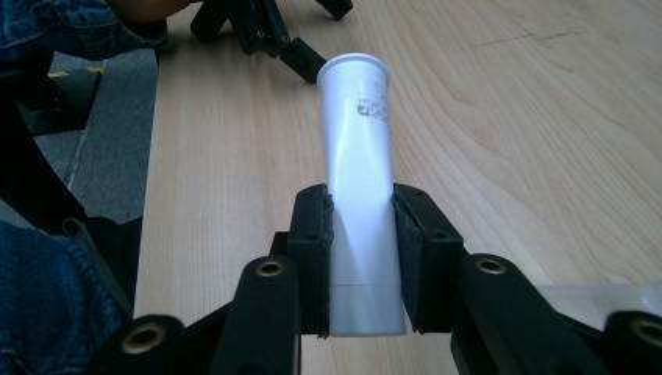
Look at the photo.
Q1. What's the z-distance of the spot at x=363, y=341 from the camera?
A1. About 0.183 metres

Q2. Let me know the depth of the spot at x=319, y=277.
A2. About 0.070 metres

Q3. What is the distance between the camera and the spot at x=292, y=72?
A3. About 0.302 metres

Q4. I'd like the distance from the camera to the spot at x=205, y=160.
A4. About 0.254 metres

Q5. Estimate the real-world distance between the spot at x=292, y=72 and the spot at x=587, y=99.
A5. About 0.243 metres

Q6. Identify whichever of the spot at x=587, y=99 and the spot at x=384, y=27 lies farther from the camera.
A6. The spot at x=384, y=27

